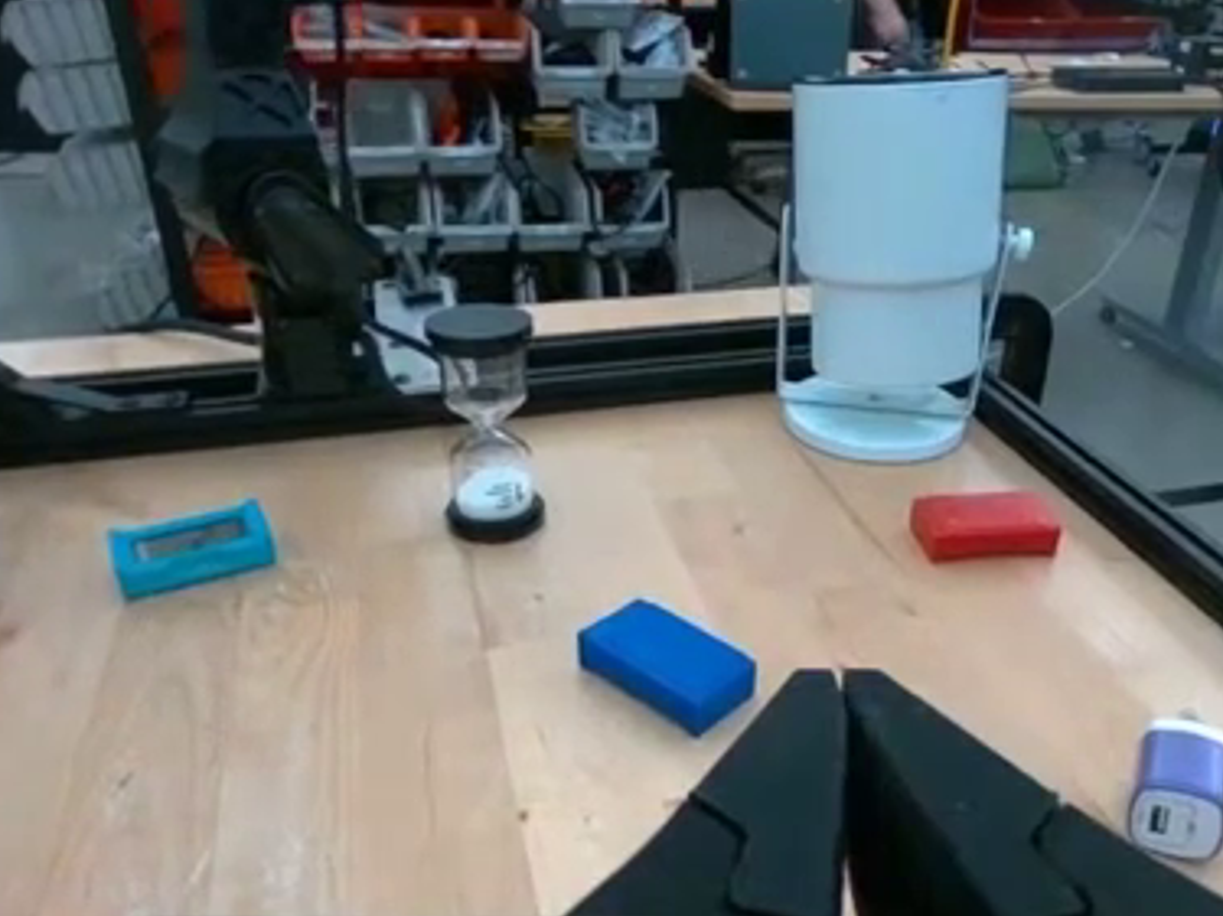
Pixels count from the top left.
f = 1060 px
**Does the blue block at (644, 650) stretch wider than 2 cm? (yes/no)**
Yes.

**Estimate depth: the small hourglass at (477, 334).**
44.8 cm.

